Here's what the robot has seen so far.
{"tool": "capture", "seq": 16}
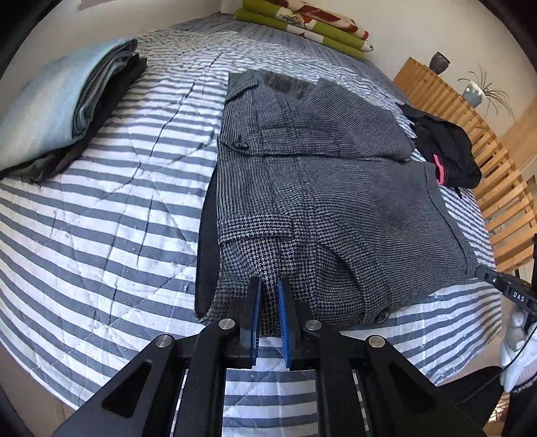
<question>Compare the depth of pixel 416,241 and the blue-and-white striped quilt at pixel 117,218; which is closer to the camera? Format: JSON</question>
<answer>{"estimate": "blue-and-white striped quilt at pixel 117,218"}</answer>
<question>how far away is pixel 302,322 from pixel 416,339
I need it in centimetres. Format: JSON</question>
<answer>{"estimate_cm": 21.1}</answer>
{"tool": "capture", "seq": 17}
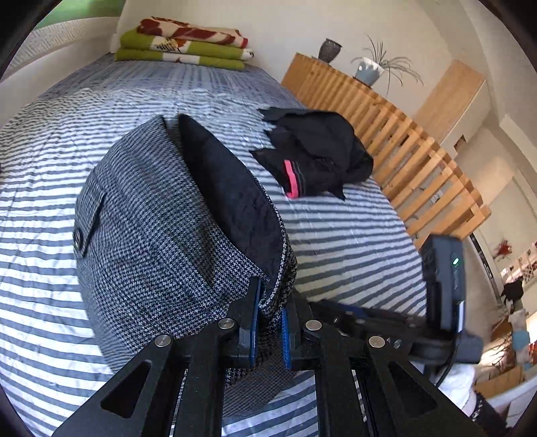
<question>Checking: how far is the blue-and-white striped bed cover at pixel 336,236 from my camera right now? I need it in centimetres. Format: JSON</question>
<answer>{"estimate_cm": 37.2}</answer>
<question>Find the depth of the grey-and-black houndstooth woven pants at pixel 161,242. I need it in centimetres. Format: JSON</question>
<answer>{"estimate_cm": 12.1}</answer>
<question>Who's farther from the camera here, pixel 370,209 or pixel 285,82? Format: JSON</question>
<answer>{"estimate": "pixel 285,82"}</answer>
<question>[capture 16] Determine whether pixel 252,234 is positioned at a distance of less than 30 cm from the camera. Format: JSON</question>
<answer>{"estimate": true}</answer>
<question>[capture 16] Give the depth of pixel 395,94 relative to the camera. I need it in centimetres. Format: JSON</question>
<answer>{"estimate_cm": 75.2}</answer>
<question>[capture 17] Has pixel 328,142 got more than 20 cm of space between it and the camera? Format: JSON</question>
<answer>{"estimate": true}</answer>
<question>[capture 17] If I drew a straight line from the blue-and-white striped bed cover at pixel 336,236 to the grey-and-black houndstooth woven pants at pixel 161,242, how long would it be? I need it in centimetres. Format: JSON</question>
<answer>{"estimate_cm": 31.7}</answer>
